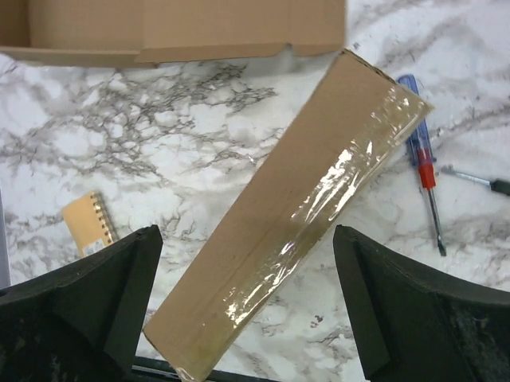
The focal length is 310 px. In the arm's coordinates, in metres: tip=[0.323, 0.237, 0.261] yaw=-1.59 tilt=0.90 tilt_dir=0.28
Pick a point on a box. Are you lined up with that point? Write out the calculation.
Box: pixel (358, 115)
Going straight down, the gripper lands at: (281, 220)
Gap right in the picture: about 0.049 m
Gap up in the picture: about 0.064 m
Picture right, in the arm's axes = (cos(yaw), sin(yaw)) = (cos(-1.59), sin(-1.59)) = (-0.019, -1.000)
Picture up, in the arm's axes = (-sin(yaw), cos(yaw)) = (1.000, -0.019)
Move = gap right * picture right + gap up * picture up = 0.049 * (-0.019, -1.000) + 0.064 * (1.000, -0.019) = (0.063, -0.050) m
New position = tip + move = (0.323, 0.237) + (0.063, -0.050) = (0.386, 0.187) m
Length of the move = sqrt(0.063^2 + (-0.050)^2) = 0.080 m
Lined up (within 0.02 m)? 0.080 >= 0.02, so no
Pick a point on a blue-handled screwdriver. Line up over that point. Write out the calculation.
Blue-handled screwdriver: pixel (418, 143)
Going straight down, the gripper lands at: (281, 220)
Gap right in the picture: about 0.101 m
Gap up in the picture: about 0.065 m
Picture right, in the arm's axes = (cos(yaw), sin(yaw)) = (cos(-1.59), sin(-1.59)) = (-0.019, -1.000)
Picture up, in the arm's axes = (-sin(yaw), cos(yaw)) = (1.000, -0.019)
Move = gap right * picture right + gap up * picture up = 0.101 * (-0.019, -1.000) + 0.065 * (1.000, -0.019) = (0.063, -0.102) m
New position = tip + move = (0.323, 0.237) + (0.063, -0.102) = (0.386, 0.135) m
Length of the move = sqrt(0.063^2 + (-0.102)^2) = 0.120 m
Lined up before the move (within 0.02 m)? 0.120 >= 0.02, so no
